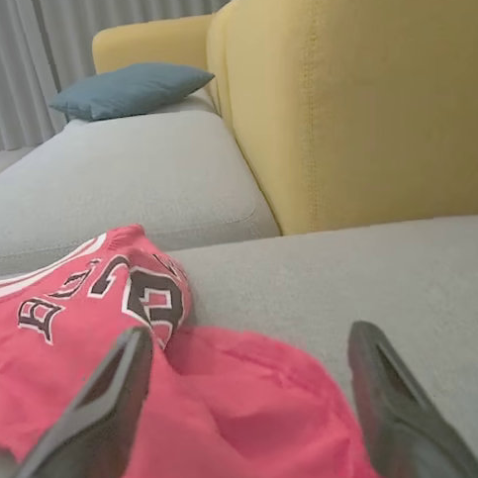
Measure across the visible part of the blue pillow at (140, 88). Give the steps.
Real size ≈ 53.0 cm
Edges: (62, 111), (202, 70)
Size in the image = √((202 − 62)² + (111 − 70)²) = 146 px
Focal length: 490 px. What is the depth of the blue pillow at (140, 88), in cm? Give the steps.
Distance = focal length × real size ÷ size in the image = 490 × 53.0 ÷ 146 = 177.9 cm
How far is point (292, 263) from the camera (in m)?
0.416
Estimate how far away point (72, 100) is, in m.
1.719
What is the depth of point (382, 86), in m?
0.540
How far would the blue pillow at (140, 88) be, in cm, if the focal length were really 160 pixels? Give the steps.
Distance = focal length × real size ÷ size in the image = 160 × 53.0 ÷ 146 = 58.1 cm
